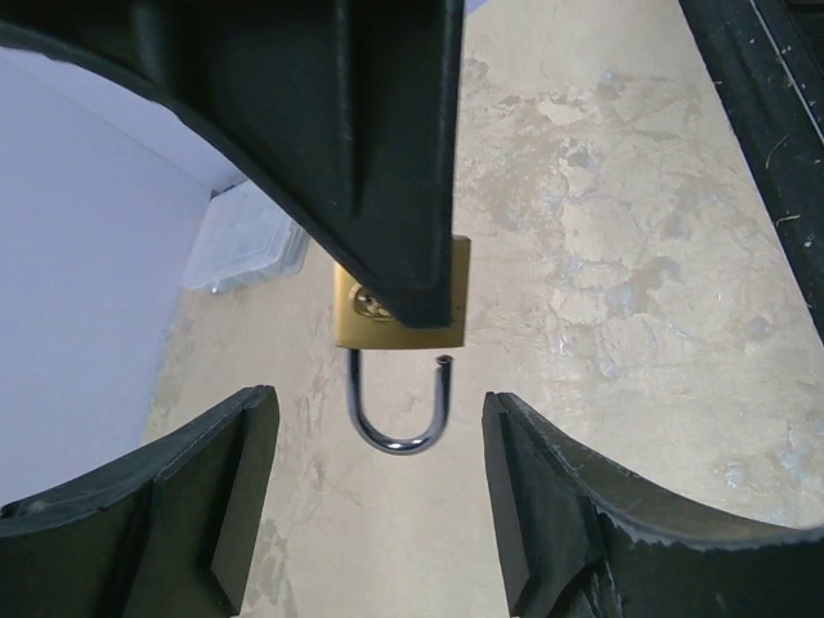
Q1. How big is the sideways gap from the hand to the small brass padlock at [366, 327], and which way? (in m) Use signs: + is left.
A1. 0.003

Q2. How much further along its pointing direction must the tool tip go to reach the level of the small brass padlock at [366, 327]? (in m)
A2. 0.017

